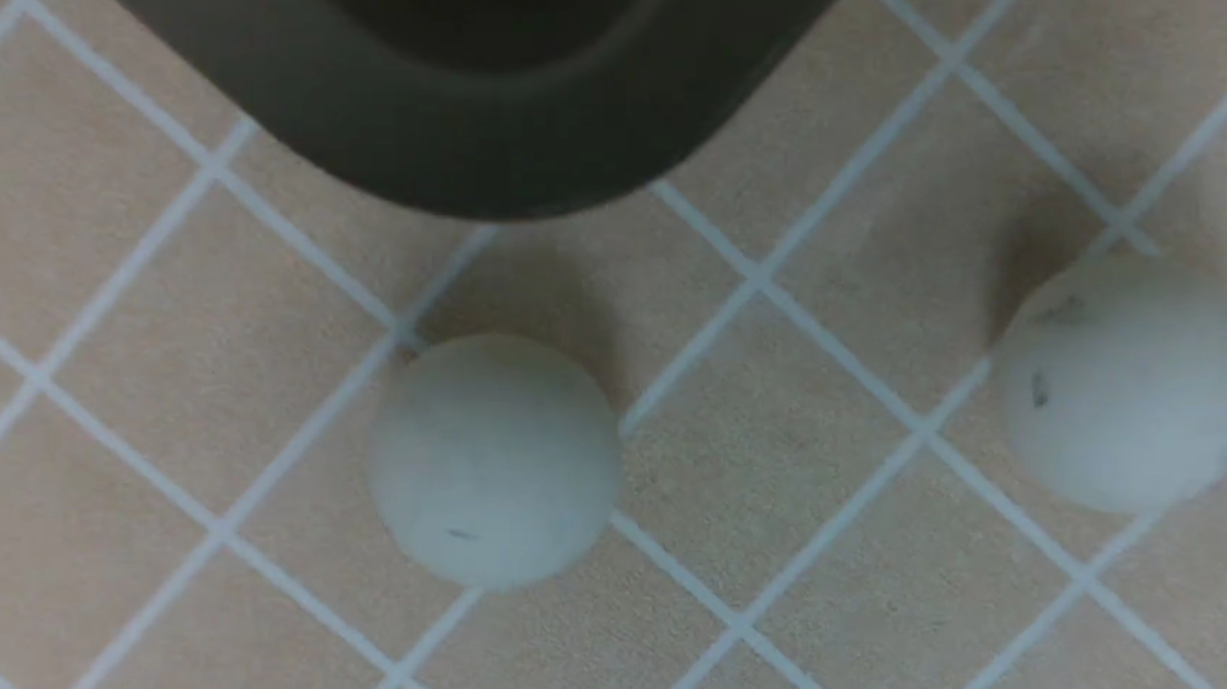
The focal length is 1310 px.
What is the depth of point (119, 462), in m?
0.222
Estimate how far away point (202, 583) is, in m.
0.226
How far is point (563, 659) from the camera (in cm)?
23.0
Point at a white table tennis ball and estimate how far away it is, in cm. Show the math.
Location: (493, 462)
Edge pixels: (380, 415), (611, 510)
Apparent size = √((611 - 380)² + (510 - 415)²) = 250 px
Physical size ≈ 3.7 cm
Depth = focal length × physical size / apparent size = 1310 × 3.7 / 250 = 19.4 cm
